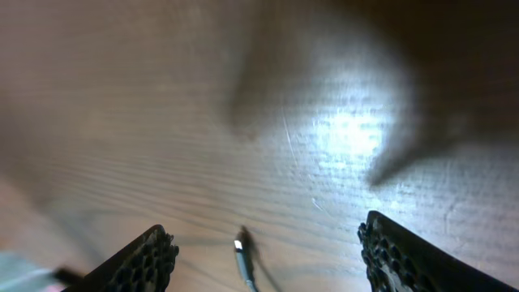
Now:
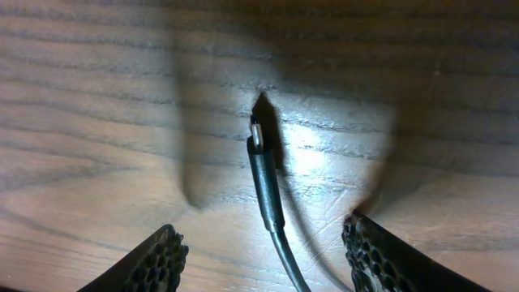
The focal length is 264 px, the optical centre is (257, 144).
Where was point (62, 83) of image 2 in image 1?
[234, 202]
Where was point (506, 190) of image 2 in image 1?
out of view
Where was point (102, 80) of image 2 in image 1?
[255, 204]
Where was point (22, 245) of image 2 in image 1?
[180, 277]
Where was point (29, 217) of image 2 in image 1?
[191, 261]
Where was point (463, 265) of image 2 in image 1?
out of view
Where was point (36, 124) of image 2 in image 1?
[214, 217]
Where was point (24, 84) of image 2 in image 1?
[215, 200]
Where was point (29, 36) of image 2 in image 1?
[225, 184]
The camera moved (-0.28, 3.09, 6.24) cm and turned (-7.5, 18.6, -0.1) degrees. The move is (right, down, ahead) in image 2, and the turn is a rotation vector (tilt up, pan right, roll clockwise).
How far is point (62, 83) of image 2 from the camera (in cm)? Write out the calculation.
In image 1: (234, 202)
Lens distortion: small
With the camera's turn undone = (234, 202) rotated by (7.5, -18.6, 0.1) degrees = (143, 170)
Parallax in y = 170 - 83 = 87 px
Pixels from centre = 170 - 144 = 26 px
Depth = (focal length * move down - pixels from centre * move ahead) / parallax = (264 * 3.09 - 26 * 6.24) / 87 = (815.76 - 162.24) / 87 = 653.52 / 87 = 7.5 cm
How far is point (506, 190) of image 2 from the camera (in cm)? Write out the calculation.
In image 1: out of view, so can't triangulate
Estimated depth: about 7.4 cm
